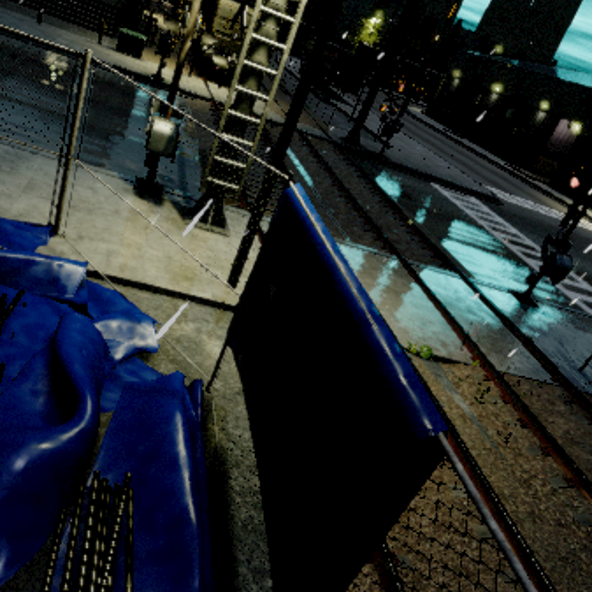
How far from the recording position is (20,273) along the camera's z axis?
796cm

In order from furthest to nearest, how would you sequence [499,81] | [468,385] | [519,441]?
[499,81] → [468,385] → [519,441]

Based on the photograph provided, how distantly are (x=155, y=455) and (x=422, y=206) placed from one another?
21.5 metres

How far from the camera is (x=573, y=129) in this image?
2114 inches

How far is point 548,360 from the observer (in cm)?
1309

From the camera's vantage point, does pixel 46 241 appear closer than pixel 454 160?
Yes

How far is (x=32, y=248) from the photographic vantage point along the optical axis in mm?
8835

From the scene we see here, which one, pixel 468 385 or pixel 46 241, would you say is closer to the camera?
pixel 46 241

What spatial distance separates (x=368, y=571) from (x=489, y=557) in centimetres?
187

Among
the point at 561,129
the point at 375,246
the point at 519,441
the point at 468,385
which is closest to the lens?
the point at 519,441

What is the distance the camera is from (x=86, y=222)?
1073 centimetres

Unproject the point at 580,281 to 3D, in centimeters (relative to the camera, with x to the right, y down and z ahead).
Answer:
(1133, -43, 2388)

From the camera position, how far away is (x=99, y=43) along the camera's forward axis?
2993cm

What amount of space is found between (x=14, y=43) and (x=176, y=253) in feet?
62.5

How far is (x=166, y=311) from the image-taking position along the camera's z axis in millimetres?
9225

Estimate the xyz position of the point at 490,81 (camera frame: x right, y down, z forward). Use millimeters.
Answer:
(20638, -22668, 64964)

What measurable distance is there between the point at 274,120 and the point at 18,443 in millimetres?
26447

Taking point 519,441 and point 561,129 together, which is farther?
point 561,129

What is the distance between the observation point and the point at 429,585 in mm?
6000

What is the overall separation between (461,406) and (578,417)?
114 inches

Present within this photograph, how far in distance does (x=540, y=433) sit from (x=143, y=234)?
824cm

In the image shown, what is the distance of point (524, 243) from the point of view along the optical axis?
1050 inches

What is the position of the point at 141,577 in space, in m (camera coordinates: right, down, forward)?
(-1.40, 2.55, 4.79)
